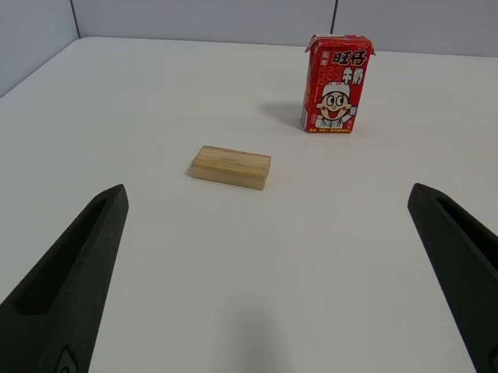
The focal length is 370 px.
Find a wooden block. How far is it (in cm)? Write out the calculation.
Pixel: (231, 167)
Edges: (192, 160), (268, 173)
Apparent size = √((268 − 192)² + (173 − 160)²) = 77 px
Physical size ≈ 6.3 cm
Depth = focal length × physical size ÷ apparent size = 370 × 6.3 ÷ 77 = 30.3 cm
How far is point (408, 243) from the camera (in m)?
0.26
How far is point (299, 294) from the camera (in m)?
0.23
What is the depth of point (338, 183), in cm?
31.5
